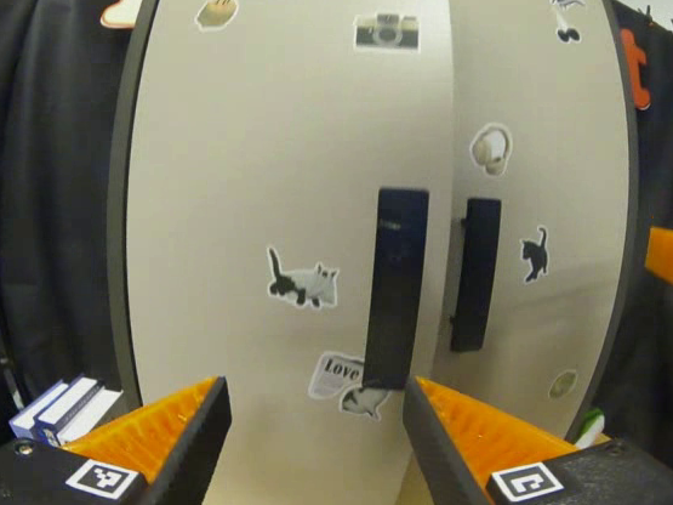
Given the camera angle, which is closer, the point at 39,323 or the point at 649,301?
the point at 39,323

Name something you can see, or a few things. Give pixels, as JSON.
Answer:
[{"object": "dark vertical handle", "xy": [397, 288]}]

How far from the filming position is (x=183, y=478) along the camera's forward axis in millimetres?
80

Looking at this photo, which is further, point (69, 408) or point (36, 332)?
point (36, 332)

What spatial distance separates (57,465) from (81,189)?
0.67 meters

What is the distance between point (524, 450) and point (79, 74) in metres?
0.81

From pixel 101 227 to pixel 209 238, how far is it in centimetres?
51.0

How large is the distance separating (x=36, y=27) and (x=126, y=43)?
0.721ft

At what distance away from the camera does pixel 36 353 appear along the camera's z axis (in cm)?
56.2

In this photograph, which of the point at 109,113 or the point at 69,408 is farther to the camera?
the point at 109,113

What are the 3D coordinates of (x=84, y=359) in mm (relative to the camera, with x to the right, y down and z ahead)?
(-484, 251, 615)

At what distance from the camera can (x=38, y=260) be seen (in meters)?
0.55

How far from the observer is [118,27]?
0.49m

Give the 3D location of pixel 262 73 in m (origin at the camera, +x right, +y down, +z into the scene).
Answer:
(-0.043, -0.118, 0.202)

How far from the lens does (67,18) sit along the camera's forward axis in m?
0.49

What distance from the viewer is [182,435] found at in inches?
3.80

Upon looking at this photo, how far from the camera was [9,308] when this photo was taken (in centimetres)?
52.6

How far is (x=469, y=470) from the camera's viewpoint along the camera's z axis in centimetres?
8.1
